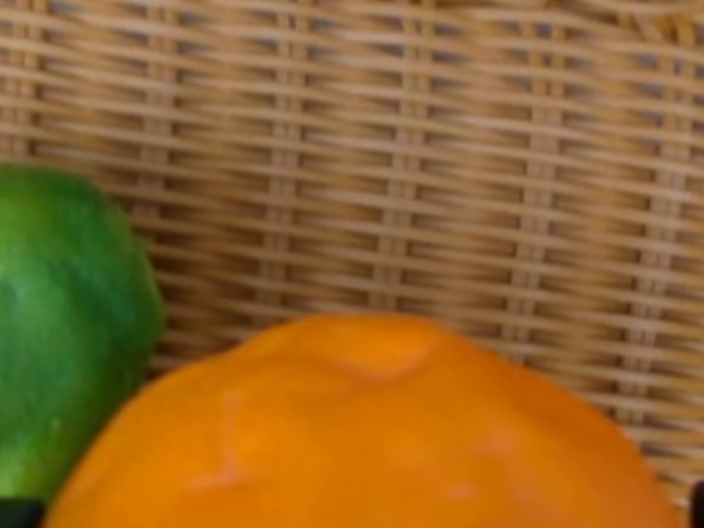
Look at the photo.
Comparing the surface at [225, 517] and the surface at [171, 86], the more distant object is the surface at [171, 86].
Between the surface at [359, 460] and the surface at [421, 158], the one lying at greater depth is the surface at [421, 158].
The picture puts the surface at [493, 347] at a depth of 195mm.
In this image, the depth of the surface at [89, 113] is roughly 188mm.
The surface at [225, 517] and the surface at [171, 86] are 115mm apart.
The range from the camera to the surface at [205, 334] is 190mm.
